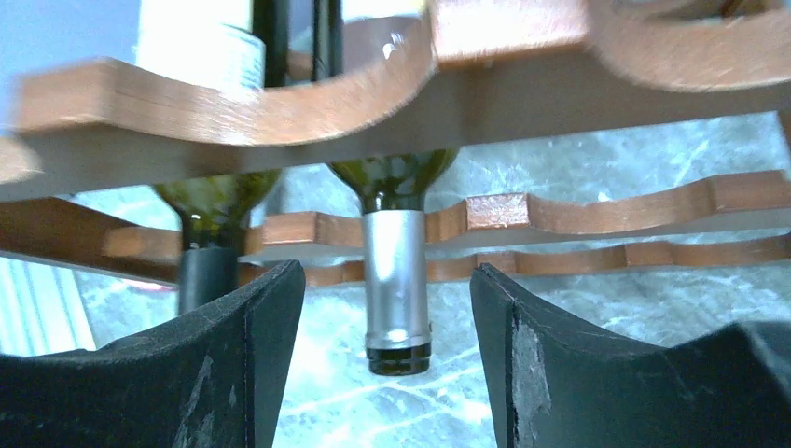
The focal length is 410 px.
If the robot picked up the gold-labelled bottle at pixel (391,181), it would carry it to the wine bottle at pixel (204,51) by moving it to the left in the frame.
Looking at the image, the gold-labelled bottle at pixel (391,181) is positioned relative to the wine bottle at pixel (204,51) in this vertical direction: down.
